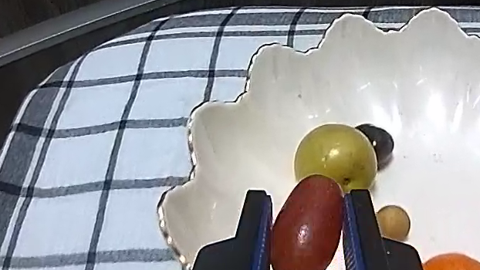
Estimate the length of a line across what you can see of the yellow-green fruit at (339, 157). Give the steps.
Actual size ≈ 4.6 cm
Edges: (298, 147), (377, 166)
Size in pixels = √((377 - 298)² + (166 - 147)²) = 81 px
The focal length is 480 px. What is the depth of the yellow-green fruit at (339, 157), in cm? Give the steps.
Distance from the camera = focal length × actual size / size in pixels = 480 × 4.6 / 81 = 27.3 cm
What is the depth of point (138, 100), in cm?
35.4
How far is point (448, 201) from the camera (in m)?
0.282
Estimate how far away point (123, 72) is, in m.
0.379
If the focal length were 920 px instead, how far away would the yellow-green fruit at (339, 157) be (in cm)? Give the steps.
Distance from the camera = focal length × actual size / size in pixels = 920 × 4.6 / 81 = 52.2 cm
